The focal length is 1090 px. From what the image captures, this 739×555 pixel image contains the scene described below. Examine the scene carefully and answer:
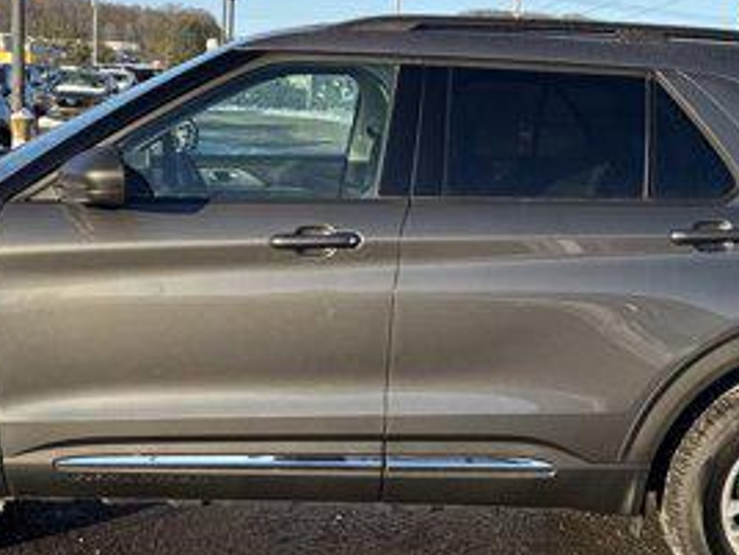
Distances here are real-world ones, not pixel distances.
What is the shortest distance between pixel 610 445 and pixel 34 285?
182 cm

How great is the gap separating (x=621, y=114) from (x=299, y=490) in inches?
61.3

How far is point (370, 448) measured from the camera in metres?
3.34

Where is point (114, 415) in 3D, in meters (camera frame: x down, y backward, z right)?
(0.41, -3.28, -0.77)

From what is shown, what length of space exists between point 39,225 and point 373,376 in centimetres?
109

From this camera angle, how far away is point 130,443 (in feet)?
10.8

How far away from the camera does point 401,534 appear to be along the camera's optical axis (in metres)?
4.10

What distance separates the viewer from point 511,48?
3.48 meters

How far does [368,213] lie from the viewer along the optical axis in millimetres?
3293

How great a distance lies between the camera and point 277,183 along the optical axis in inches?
134

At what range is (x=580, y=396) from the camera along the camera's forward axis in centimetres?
337

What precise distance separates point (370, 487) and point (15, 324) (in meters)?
1.18

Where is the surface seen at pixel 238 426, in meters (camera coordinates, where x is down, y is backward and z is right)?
(0.45, -3.29, -0.39)

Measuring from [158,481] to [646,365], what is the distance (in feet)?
5.04

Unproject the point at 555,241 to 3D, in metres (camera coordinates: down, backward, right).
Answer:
(-0.11, -3.32, 0.56)

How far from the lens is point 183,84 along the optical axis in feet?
11.2

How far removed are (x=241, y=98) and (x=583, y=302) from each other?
1.24 meters

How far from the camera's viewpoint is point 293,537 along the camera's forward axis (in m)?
4.02
